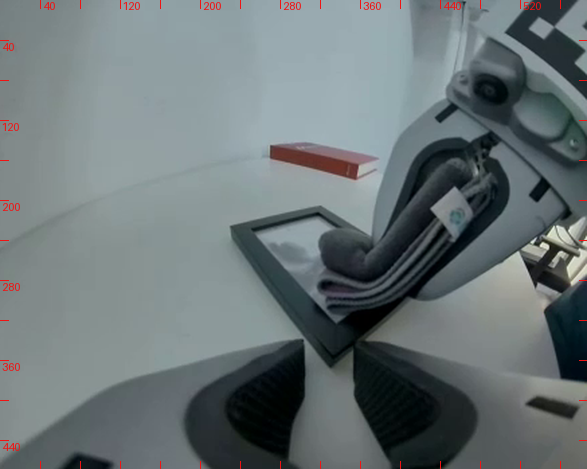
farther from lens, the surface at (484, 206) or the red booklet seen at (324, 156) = red booklet seen at (324, 156)
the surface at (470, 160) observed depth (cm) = 8.5
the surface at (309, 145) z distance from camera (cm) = 56.7
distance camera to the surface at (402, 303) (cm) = 13.0
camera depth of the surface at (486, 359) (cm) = 8.8
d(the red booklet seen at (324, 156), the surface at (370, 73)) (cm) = 70.8
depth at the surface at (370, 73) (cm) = 76.3
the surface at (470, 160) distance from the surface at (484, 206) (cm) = 3.0
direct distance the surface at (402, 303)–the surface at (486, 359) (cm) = 7.9
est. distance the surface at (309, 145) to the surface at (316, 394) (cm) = 59.0
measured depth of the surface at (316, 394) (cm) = 8.8
